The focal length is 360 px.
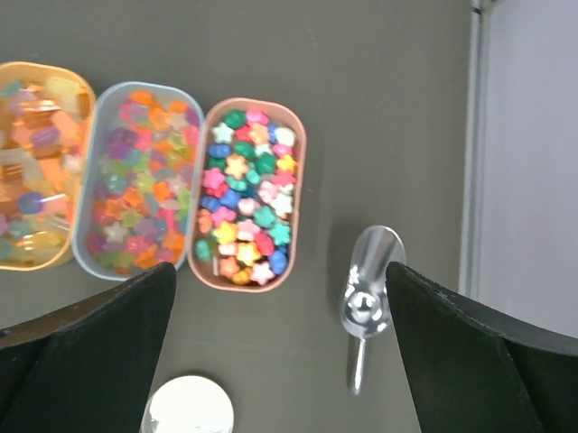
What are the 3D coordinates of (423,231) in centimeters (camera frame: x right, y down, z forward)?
(15.8, 1.4, 41.5)

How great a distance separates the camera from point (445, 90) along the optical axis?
438 mm

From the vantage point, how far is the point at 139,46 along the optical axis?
1.256 feet

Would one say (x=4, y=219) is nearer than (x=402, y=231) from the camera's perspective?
Yes

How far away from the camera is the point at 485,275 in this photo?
43.3cm

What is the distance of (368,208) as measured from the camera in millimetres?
407

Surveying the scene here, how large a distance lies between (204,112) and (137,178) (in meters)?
0.102

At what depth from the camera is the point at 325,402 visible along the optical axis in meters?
0.378

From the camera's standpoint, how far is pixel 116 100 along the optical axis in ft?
1.137

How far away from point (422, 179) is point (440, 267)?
0.106 m

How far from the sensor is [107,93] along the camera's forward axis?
0.334 m

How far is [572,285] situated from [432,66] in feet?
0.953

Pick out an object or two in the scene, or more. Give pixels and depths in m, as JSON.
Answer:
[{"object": "pink tray", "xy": [246, 195], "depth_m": 0.372}]

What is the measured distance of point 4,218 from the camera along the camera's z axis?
1.082 ft

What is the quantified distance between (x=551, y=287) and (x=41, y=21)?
0.596 m

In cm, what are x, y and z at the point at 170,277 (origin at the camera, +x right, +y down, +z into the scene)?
(-4.8, 2.3, 14.1)

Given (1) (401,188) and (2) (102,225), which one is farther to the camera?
(1) (401,188)

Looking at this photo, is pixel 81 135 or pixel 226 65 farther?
pixel 226 65
